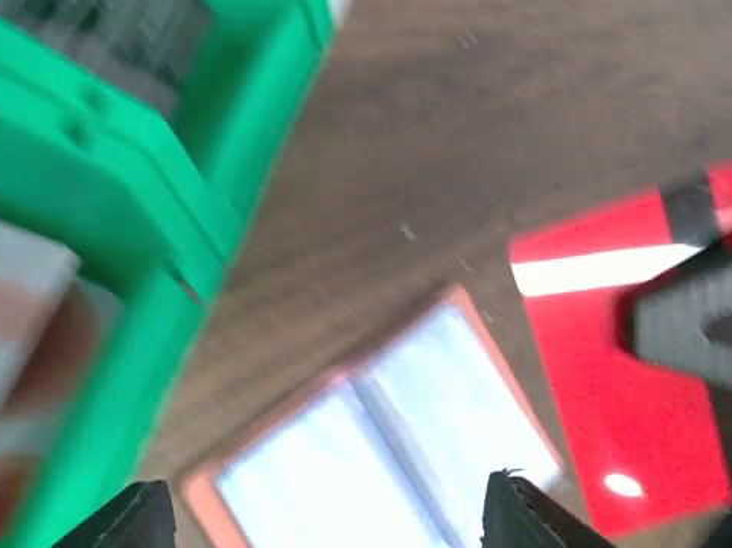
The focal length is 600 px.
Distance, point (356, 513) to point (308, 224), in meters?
0.124m.

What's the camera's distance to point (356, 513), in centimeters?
24.1cm.

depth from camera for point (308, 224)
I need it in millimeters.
265mm.

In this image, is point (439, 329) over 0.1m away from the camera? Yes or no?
Yes.

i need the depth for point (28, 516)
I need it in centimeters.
15.1cm.

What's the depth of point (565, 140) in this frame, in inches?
14.5in.

